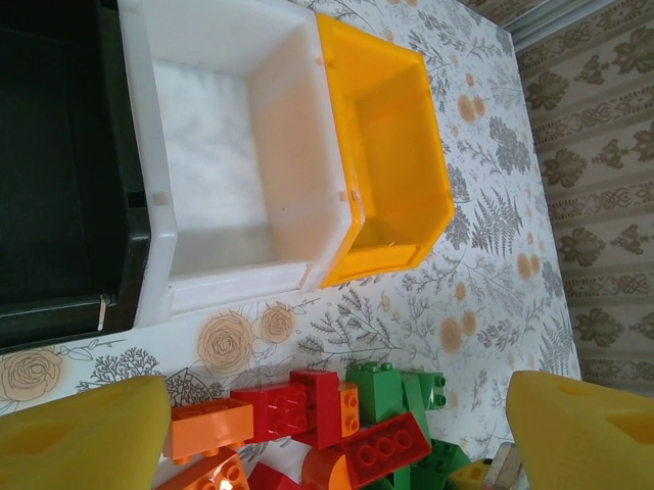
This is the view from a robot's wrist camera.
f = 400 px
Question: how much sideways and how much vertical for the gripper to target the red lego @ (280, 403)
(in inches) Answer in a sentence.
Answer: Slide 1.4 inches left and 5.3 inches down.

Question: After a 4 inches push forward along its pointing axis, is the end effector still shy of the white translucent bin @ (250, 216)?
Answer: Yes

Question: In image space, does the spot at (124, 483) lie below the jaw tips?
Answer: Yes.

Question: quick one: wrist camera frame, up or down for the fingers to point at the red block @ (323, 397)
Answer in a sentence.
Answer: Shift down.

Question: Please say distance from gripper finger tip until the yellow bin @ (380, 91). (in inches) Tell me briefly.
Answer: Around 12.5 inches, I'd say.

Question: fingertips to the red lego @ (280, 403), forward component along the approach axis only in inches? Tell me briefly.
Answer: 4.7 inches from the fingertips.

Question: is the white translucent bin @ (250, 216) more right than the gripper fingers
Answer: No

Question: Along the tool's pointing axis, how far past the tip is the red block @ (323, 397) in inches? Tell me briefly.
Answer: The red block @ (323, 397): 5.1 inches.

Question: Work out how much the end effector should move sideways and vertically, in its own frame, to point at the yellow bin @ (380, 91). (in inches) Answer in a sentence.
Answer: To center the yellow bin @ (380, 91) on the tool axis, the gripper moves 1.7 inches right and 1.6 inches up.

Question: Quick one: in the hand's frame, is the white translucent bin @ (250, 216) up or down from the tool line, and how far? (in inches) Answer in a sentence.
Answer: The gripper's vertical error to the white translucent bin @ (250, 216), expressed in its own frame, is 1.5 inches down.

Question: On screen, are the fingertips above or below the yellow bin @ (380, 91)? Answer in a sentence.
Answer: In the camera image, the fingertips are below the yellow bin @ (380, 91).

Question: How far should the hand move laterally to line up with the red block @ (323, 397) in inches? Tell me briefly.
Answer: Roughly 0.3 inches left for the red block @ (323, 397).

